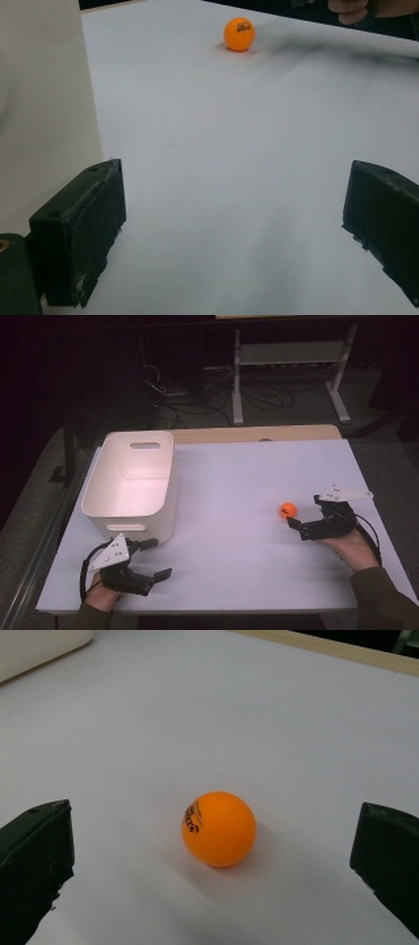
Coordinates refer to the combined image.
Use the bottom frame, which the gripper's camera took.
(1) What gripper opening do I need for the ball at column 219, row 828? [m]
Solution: 0.038 m.
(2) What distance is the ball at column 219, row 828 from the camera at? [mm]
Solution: 137 mm.
